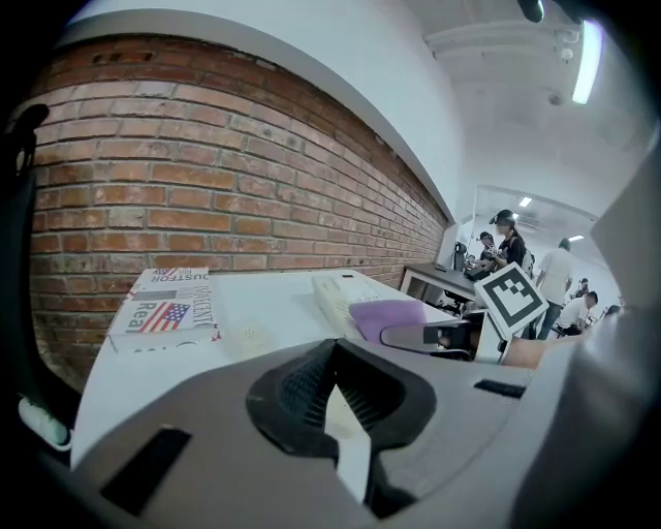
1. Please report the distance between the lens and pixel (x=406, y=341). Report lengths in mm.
160 mm.
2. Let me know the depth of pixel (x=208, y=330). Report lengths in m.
0.186 m.
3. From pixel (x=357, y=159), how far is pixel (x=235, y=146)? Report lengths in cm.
50.7 cm.
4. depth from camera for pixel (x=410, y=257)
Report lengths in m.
1.352 m.
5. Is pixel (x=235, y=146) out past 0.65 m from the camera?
No.
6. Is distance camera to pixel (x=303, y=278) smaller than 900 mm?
Yes.
